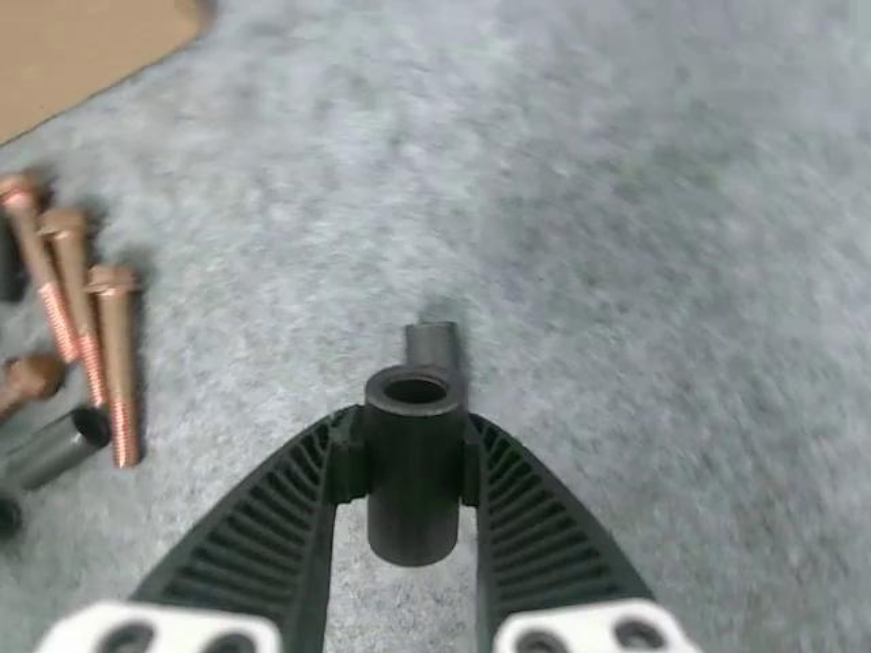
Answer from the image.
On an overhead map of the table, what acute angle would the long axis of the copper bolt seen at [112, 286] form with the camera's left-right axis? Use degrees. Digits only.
90
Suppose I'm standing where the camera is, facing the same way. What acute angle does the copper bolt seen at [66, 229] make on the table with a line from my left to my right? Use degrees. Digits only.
85
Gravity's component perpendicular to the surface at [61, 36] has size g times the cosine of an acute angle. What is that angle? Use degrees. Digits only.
89
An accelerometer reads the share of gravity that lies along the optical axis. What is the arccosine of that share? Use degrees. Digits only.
12
